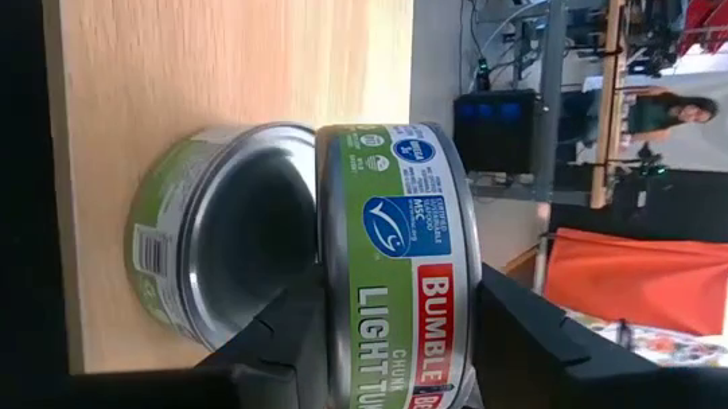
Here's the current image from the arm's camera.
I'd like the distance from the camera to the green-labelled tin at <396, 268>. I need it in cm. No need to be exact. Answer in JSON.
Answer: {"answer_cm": 9}
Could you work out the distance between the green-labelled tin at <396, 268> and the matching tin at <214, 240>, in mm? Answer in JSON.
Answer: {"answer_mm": 64}
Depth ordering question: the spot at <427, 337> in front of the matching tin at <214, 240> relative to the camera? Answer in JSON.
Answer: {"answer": true}
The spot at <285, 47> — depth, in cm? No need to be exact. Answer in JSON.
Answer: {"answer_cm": 19}
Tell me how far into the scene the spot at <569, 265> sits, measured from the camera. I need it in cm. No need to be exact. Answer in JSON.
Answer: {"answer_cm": 455}
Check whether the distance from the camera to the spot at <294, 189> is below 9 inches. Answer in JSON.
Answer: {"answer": true}
